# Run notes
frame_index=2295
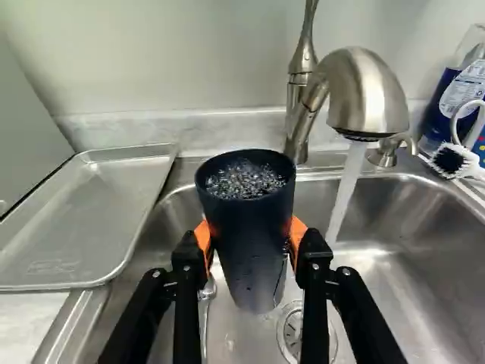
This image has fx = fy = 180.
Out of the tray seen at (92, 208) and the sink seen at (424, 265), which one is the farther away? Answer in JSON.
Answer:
{"answer": "sink"}
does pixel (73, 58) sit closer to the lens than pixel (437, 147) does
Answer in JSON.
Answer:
{"answer": true}
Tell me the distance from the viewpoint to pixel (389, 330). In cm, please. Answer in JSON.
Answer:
{"answer_cm": 8.7}
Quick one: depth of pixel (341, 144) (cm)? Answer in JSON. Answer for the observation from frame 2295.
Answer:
{"answer_cm": 45.4}
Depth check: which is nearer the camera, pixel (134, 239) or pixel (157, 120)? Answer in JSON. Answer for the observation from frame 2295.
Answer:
{"answer": "pixel (134, 239)"}
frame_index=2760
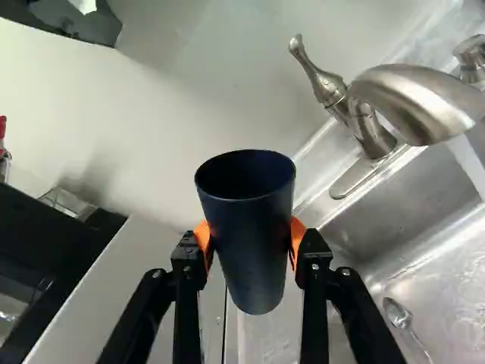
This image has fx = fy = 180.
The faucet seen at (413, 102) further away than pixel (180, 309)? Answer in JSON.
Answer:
{"answer": true}
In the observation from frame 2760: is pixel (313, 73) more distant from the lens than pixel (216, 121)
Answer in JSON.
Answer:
{"answer": false}
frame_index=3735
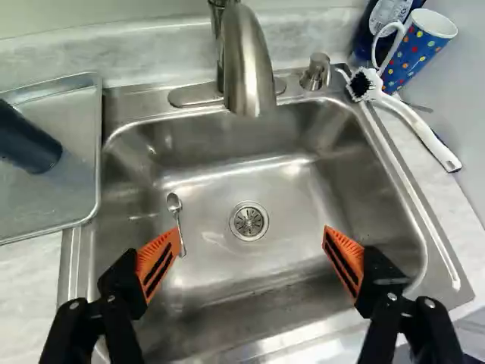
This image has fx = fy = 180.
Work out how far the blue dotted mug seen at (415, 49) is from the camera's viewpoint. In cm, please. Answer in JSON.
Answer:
{"answer_cm": 33.0}
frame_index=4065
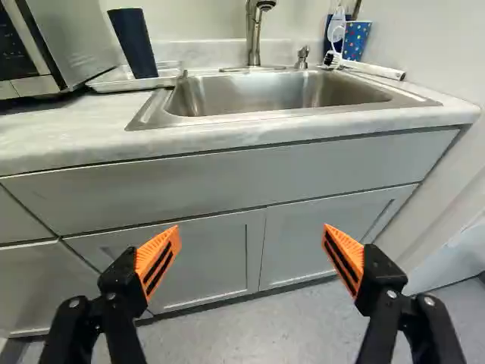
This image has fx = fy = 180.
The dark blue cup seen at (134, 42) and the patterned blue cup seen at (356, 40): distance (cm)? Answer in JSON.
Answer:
{"answer_cm": 74.0}
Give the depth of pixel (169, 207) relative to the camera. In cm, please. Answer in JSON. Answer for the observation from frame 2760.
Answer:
{"answer_cm": 53.7}
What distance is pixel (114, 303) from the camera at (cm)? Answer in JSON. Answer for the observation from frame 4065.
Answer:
{"answer_cm": 10.0}
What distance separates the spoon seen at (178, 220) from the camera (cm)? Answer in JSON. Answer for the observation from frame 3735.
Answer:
{"answer_cm": 51.5}
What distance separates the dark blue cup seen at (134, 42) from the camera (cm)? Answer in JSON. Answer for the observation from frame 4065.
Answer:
{"answer_cm": 50.4}
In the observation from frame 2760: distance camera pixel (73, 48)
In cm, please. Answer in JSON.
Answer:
{"answer_cm": 34.2}
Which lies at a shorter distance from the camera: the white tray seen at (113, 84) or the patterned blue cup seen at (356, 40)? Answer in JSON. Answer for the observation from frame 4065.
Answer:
{"answer": "white tray"}
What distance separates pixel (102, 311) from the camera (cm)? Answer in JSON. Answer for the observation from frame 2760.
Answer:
{"answer_cm": 29.1}
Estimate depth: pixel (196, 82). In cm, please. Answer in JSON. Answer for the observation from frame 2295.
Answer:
{"answer_cm": 38.2}
